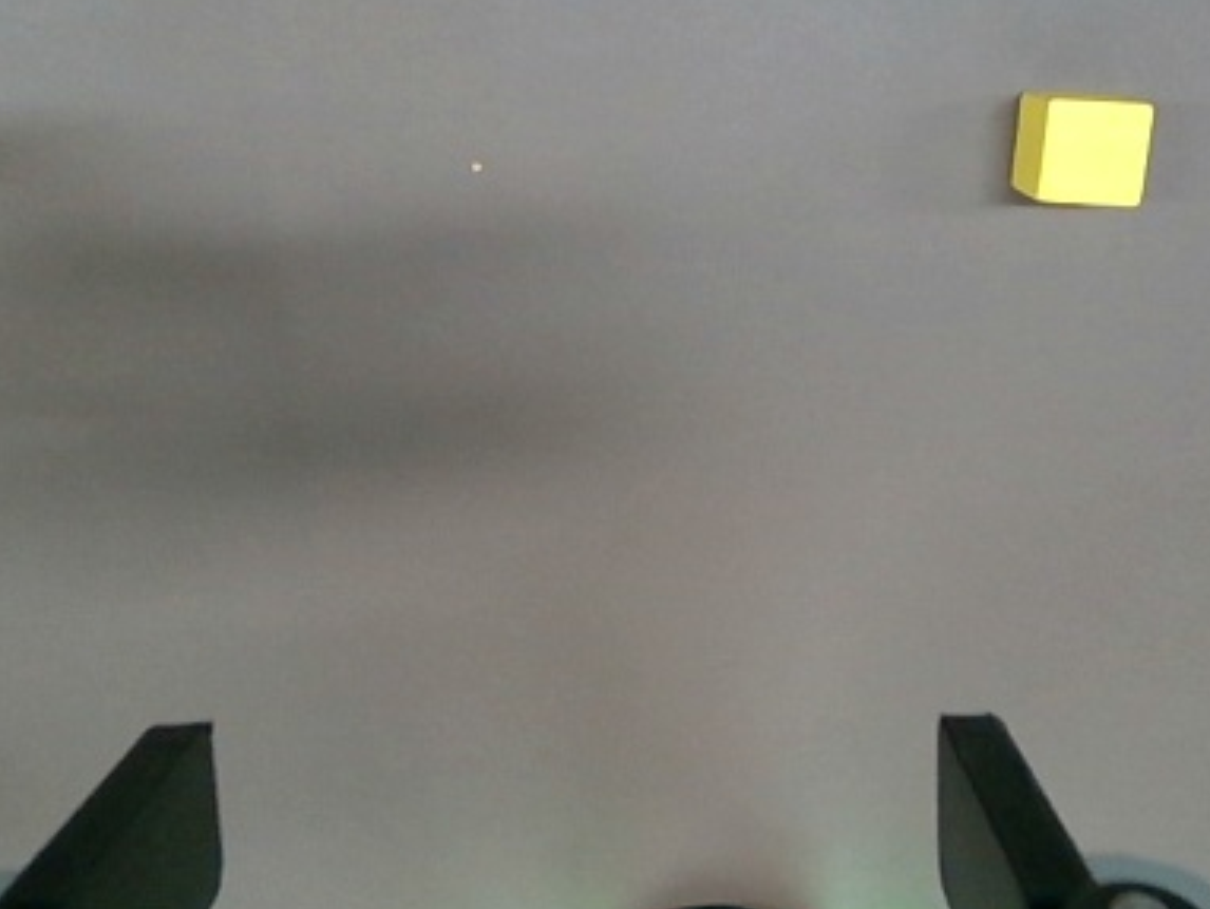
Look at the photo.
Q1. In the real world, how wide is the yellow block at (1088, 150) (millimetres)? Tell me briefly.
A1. To fit around the yellow block at (1088, 150), the fingers should spread 62 mm.

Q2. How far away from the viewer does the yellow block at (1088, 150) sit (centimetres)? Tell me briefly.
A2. The yellow block at (1088, 150) is at a depth of 57.3 cm.

